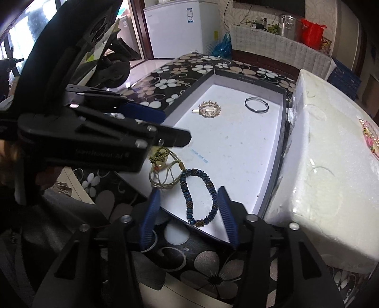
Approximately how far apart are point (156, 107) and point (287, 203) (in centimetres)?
27.9

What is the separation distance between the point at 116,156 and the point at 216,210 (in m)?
0.126

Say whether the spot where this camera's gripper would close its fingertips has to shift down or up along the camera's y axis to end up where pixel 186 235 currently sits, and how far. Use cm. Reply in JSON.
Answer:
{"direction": "down", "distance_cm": 5.3}

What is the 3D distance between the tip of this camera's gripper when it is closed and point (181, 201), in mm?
43

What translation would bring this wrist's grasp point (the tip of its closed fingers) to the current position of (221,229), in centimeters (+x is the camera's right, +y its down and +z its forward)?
(3.7, 4.5, 1.4)

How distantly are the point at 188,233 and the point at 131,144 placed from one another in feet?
0.408

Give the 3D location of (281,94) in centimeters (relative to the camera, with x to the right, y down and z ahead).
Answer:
(19.5, -12.8, 23.5)

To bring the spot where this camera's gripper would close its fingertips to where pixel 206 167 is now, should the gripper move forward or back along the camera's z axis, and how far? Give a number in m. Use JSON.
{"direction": "forward", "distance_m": 0.061}

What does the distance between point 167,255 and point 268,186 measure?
0.444ft

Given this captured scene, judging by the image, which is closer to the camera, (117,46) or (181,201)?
(181,201)

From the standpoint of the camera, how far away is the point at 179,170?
0.626 feet

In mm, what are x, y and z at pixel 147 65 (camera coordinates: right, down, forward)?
(-548, -1246, 1679)

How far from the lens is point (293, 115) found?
164 mm

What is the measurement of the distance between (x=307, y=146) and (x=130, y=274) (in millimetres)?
136

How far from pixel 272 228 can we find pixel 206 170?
128mm

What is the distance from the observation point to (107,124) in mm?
76

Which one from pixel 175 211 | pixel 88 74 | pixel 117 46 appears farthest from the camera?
pixel 117 46

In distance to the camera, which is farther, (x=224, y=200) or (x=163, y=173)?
(x=163, y=173)

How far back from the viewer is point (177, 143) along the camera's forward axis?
13.4 centimetres

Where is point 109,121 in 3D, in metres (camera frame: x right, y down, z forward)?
(-0.046, -0.020, 0.076)

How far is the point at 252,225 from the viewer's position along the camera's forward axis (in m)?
0.066

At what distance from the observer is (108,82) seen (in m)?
1.108

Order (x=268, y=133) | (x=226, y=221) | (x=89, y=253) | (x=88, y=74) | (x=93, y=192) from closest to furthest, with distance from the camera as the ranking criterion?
(x=89, y=253), (x=226, y=221), (x=93, y=192), (x=268, y=133), (x=88, y=74)

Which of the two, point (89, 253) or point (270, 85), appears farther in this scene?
point (270, 85)

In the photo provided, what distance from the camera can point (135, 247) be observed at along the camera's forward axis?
2.24 inches

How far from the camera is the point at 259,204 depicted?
14.8cm

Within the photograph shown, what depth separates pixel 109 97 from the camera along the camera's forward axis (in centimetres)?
12.8
